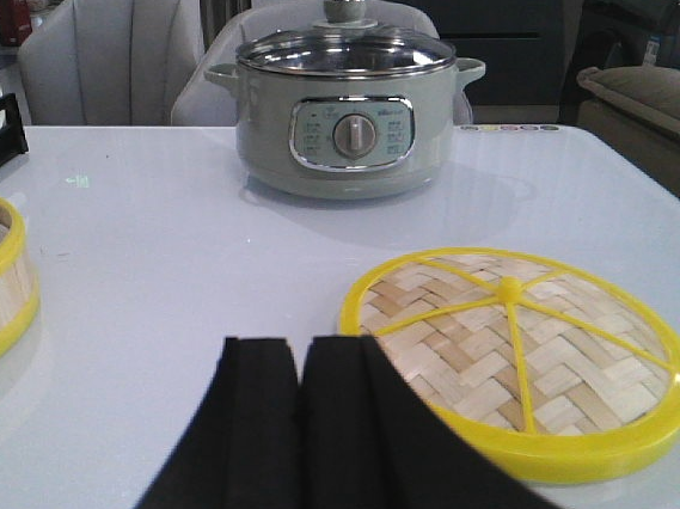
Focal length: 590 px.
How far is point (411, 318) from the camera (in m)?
0.383
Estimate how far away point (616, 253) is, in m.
0.524
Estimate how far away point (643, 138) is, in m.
1.353
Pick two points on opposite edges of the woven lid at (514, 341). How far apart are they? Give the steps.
Physical size ~ 21.4 cm
Endpoints: (401, 258), (662, 451)
Size in pixels = sqrt((662 - 401)**2 + (451 - 258)**2) = 325 px
